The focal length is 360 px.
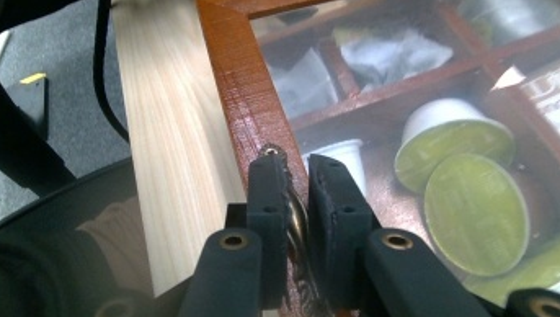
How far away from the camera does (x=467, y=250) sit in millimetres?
144

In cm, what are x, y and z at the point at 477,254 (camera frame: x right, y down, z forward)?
(7.8, 3.8, 14.3)

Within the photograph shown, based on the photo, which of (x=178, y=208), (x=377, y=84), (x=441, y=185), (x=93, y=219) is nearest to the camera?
(x=441, y=185)

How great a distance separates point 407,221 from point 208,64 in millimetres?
202

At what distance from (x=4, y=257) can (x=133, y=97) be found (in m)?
0.171

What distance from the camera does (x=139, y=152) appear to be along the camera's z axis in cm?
25.8

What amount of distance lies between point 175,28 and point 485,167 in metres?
0.268

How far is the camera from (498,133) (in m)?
0.162

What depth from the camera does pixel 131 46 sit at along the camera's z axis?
1.028 ft

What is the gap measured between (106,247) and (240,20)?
22.5 centimetres

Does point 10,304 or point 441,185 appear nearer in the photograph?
point 441,185

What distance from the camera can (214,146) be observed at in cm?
24.8

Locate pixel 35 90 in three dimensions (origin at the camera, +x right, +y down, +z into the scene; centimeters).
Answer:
(-96.3, -26.7, 134.3)

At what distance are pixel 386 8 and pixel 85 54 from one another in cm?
150.2

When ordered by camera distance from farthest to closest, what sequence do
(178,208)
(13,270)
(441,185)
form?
(13,270) → (178,208) → (441,185)

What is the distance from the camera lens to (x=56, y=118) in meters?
1.264

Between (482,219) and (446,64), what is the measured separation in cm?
8.0

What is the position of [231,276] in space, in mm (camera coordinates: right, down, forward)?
(-9, 21, 61)

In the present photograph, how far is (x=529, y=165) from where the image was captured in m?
0.154

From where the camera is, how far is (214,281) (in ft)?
0.198

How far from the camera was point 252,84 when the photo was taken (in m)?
0.174

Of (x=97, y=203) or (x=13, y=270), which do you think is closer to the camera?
(x=13, y=270)
